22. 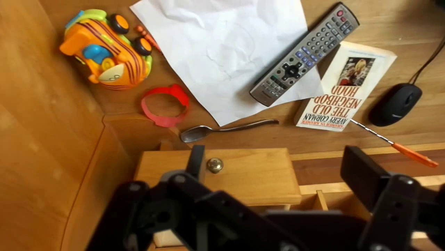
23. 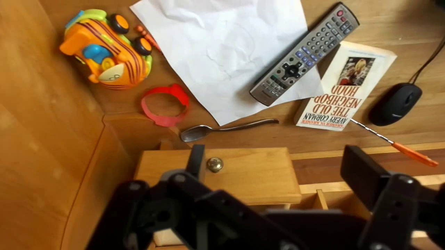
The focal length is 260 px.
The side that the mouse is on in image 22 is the right.
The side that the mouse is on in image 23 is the right.
